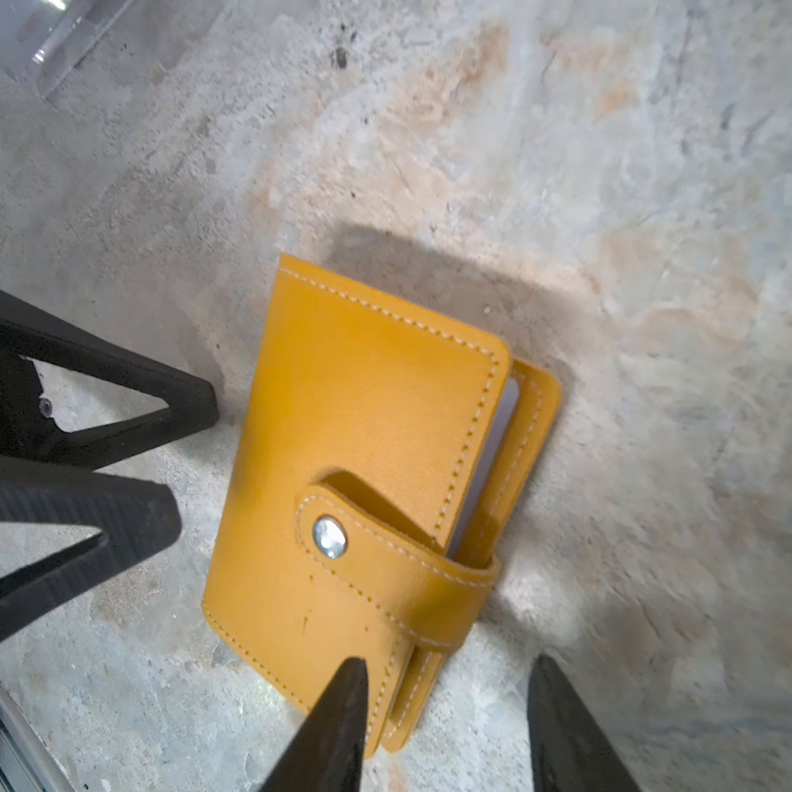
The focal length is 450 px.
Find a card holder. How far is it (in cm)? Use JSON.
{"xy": [380, 379], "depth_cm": 10.0}
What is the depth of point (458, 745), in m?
0.119
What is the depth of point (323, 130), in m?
0.130
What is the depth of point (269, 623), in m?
0.123
